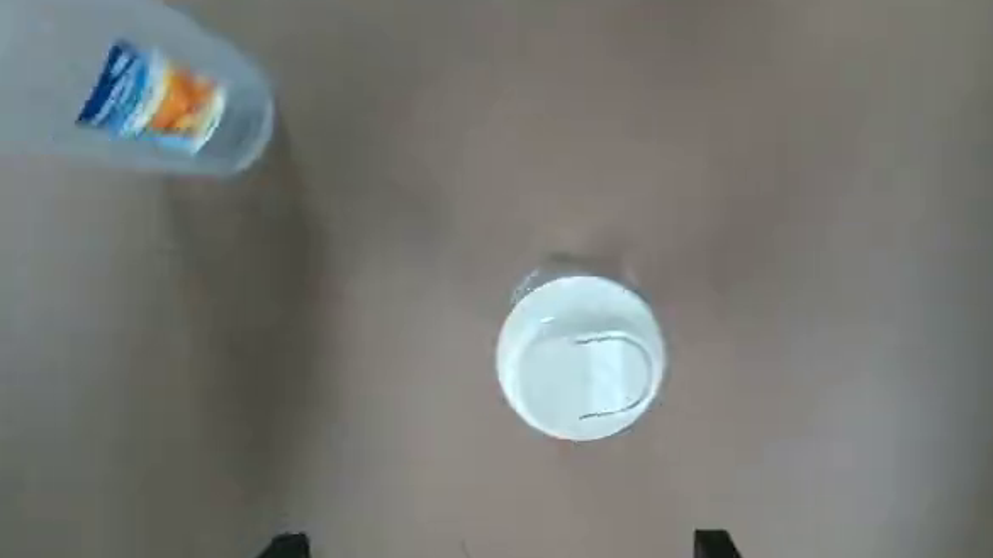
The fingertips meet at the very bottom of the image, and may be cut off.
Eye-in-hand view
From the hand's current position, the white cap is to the right.
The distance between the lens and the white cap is 20 centimeters.
